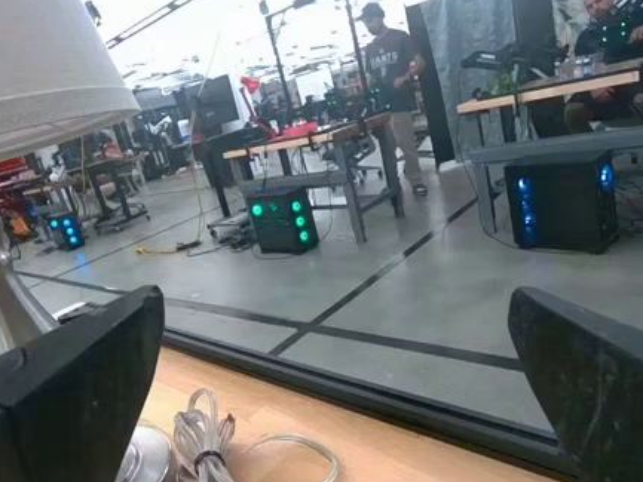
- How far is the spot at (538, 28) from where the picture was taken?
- 359.5 centimetres
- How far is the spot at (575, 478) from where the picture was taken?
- 29.8 centimetres
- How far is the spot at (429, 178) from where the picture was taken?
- 516.4 centimetres
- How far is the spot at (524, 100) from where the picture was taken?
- 261.9 centimetres
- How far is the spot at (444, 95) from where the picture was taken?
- 449.3 centimetres
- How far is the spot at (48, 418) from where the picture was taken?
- 6.5 centimetres
